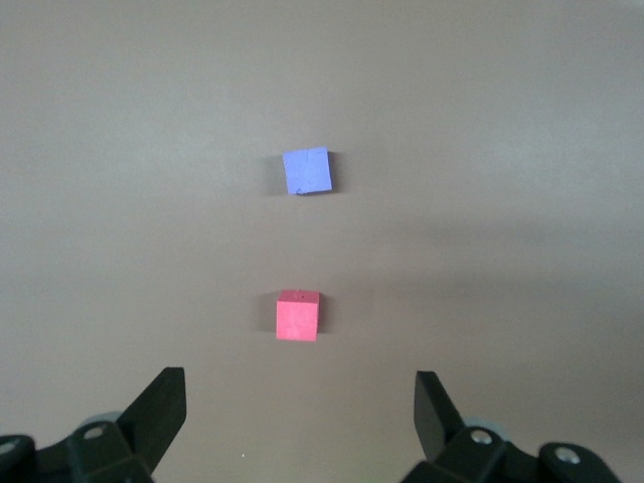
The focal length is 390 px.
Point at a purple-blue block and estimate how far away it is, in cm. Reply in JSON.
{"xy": [305, 165], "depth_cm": 53.9}
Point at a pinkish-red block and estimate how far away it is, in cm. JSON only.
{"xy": [298, 306], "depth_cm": 57.3}
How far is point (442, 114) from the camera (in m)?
0.580
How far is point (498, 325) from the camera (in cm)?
62.7
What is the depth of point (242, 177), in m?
0.600
